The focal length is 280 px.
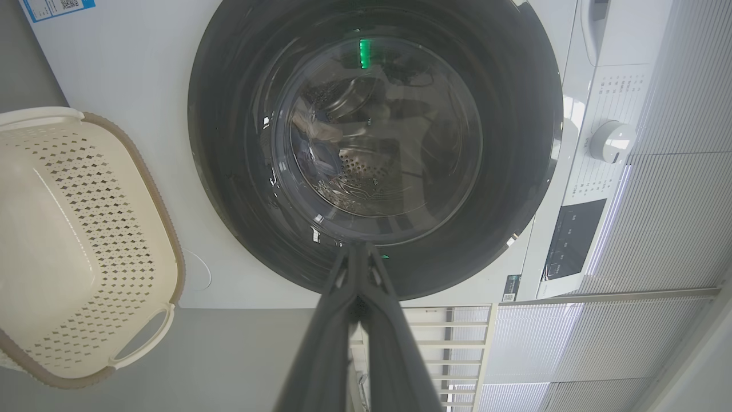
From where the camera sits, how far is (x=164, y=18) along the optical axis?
31.0 cm

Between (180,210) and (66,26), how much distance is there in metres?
0.275

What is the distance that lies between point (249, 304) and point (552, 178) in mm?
545

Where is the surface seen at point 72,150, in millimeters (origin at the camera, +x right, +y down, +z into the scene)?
(-374, -63, 337)

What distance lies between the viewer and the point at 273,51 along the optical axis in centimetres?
30.4

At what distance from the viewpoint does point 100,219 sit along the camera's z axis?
1.282 feet

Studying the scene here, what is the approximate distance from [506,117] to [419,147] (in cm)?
11.7

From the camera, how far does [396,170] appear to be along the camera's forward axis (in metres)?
0.417

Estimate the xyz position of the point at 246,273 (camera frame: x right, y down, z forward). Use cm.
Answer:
(-20.8, 13.2, 48.7)

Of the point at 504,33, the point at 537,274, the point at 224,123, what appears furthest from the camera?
the point at 537,274

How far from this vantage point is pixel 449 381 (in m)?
1.438

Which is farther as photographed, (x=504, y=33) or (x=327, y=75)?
(x=327, y=75)

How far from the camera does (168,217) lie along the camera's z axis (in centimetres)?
40.4

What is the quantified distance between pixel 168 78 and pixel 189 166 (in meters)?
0.119

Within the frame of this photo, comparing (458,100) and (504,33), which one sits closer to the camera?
(504,33)

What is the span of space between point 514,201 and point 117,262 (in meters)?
0.583

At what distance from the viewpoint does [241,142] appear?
349 mm

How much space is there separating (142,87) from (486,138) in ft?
1.464

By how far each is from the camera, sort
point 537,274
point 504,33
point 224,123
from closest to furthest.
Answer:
point 504,33 → point 224,123 → point 537,274

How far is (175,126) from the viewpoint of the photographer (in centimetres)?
37.0

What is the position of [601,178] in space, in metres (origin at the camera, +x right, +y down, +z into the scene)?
(0.326, -0.029, 0.373)

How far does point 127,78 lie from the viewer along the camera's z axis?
0.345m
